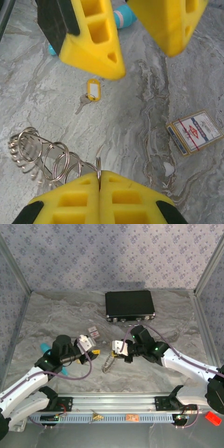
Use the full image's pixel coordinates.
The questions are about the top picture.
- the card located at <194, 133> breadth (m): 0.057
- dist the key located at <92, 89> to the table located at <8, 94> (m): 0.134
